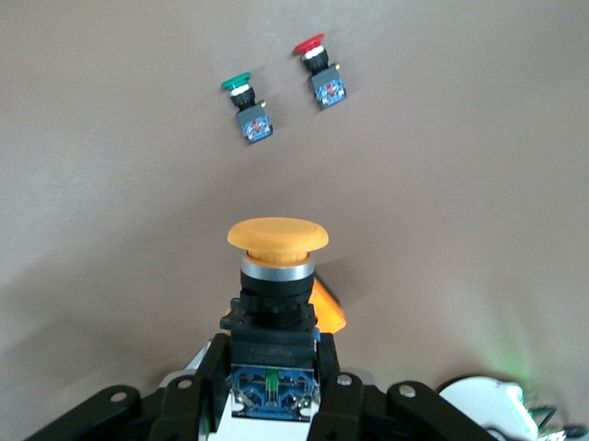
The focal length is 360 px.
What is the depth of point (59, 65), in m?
0.42
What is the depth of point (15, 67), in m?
0.42
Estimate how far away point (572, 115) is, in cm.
47.3
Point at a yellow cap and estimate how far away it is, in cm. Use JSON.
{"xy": [282, 241], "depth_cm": 13.6}
